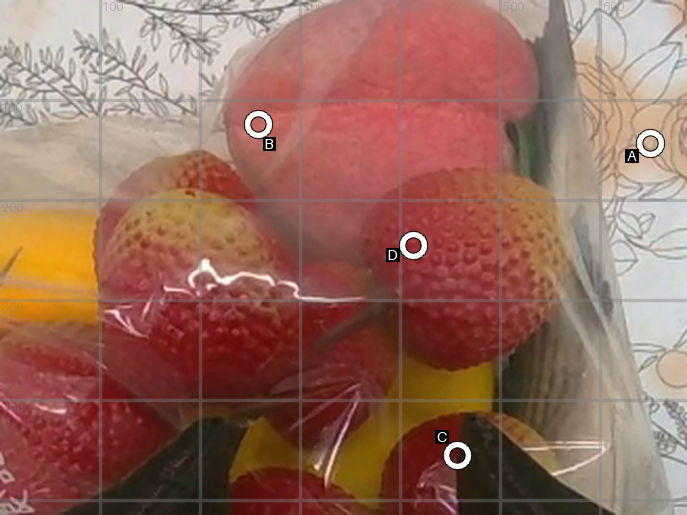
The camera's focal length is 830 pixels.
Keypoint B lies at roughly 18.9 cm from the camera.
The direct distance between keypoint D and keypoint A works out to 11.4 cm.
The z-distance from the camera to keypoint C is 14.4 cm.
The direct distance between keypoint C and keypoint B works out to 8.8 cm.
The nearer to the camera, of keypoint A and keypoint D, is keypoint D.
